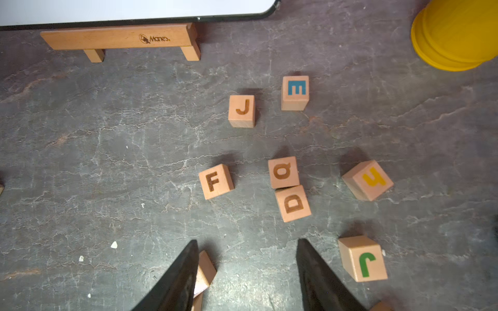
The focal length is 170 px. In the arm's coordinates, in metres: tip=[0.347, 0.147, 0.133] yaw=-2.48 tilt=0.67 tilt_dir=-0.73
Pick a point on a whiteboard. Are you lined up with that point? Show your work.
Whiteboard: pixel (159, 11)
Going straight down, the gripper lands at: (260, 217)
Gap right in the image ≈ -0.109 m
Gap up in the image ≈ 0.217 m
Image right, in the arm's axes = (cos(yaw), sin(yaw)) = (cos(-2.48), sin(-2.48)) = (-0.789, -0.614)
Image up, in the arm's axes = (-sin(yaw), cos(yaw)) = (0.614, -0.789)
Move = gap right × image right + gap up × image up = -0.109 × (-0.789, -0.614) + 0.217 × (0.614, -0.789) = (0.219, -0.104) m
Goal = tip + move = (0.347, 0.147) + (0.219, -0.104) = (0.566, 0.043) m
Distance to move = √(0.219² + (-0.104)²) = 0.242 m
Lined up (within 0.02 m)? 0.242 ≥ 0.02, so no
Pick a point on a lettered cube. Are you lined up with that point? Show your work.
Lettered cube: pixel (362, 258)
Going straight down, the gripper lands at: (260, 217)
Gap right in the image ≈ 0.100 m
Gap up in the image ≈ -0.030 m
Image right, in the arm's axes = (cos(yaw), sin(yaw)) = (cos(-2.48), sin(-2.48)) = (-0.789, -0.614)
Image up, in the arm's axes = (-sin(yaw), cos(yaw)) = (0.614, -0.789)
Move = gap right × image right + gap up × image up = 0.100 × (-0.789, -0.614) + (-0.030) × (0.614, -0.789) = (-0.097, -0.038) m
Goal = tip + move = (0.347, 0.147) + (-0.097, -0.038) = (0.250, 0.109) m
Distance to move = √((-0.097)² + (-0.038)²) = 0.104 m
Lined up (within 0.02 m)? 0.104 ≥ 0.02, so no
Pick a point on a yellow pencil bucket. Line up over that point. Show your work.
Yellow pencil bucket: pixel (441, 25)
Going straight down, the gripper lands at: (260, 217)
Gap right in the image ≈ 0.199 m
Gap up in the image ≈ 0.195 m
Image right, in the arm's axes = (cos(yaw), sin(yaw)) = (cos(-2.48), sin(-2.48)) = (-0.789, -0.614)
Image up, in the arm's axes = (-sin(yaw), cos(yaw)) = (0.614, -0.789)
Move = gap right × image right + gap up × image up = 0.199 × (-0.789, -0.614) + 0.195 × (0.614, -0.789) = (-0.037, -0.276) m
Goal = tip + move = (0.347, 0.147) + (-0.037, -0.276) = (0.310, -0.129) m
Distance to move = √((-0.037)² + (-0.276)²) = 0.278 m
Lined up before moving (within 0.02 m)? 0.278 ≥ 0.02, so no
